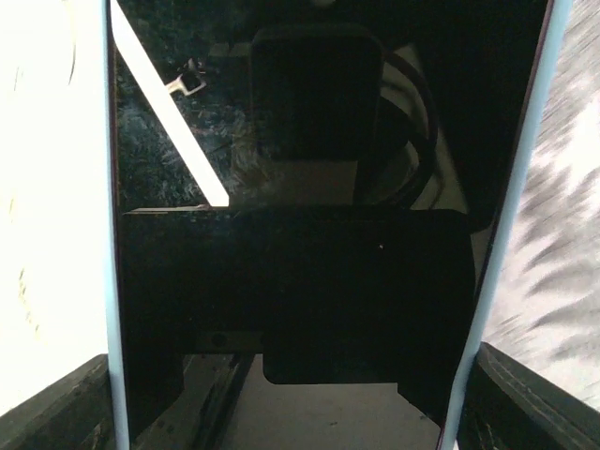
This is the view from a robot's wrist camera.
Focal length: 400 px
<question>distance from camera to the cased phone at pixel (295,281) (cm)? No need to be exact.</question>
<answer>about 7 cm</answer>
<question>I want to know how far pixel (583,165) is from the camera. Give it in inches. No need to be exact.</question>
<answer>about 8 in</answer>
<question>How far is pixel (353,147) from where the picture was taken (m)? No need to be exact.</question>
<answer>about 0.07 m</answer>
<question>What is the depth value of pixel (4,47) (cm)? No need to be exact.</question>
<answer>about 14 cm</answer>
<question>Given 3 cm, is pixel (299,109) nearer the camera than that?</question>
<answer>nope</answer>
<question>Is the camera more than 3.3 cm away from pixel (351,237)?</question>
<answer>yep</answer>
